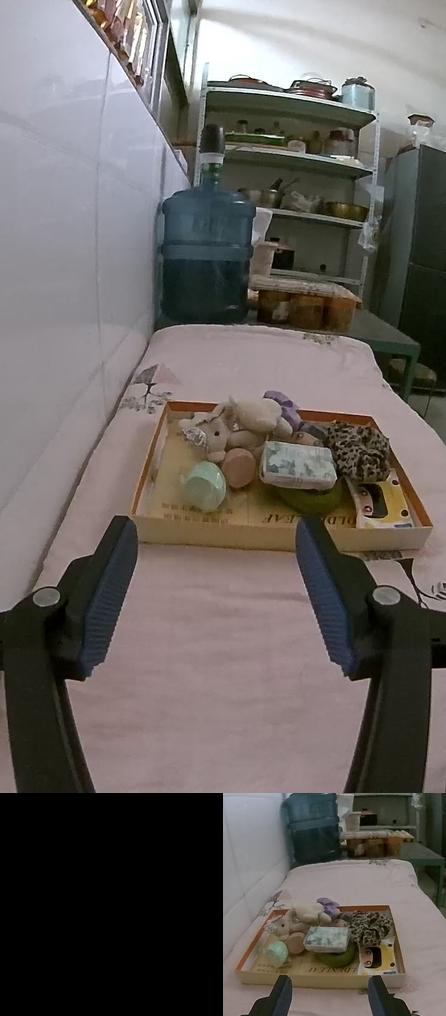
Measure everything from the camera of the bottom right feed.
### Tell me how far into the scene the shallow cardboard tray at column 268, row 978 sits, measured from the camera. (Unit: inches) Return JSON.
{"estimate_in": 13.6}

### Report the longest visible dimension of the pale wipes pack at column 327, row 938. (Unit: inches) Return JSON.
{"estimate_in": 3.3}

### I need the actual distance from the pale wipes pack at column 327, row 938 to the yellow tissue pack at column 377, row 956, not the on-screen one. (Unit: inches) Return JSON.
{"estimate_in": 3.8}

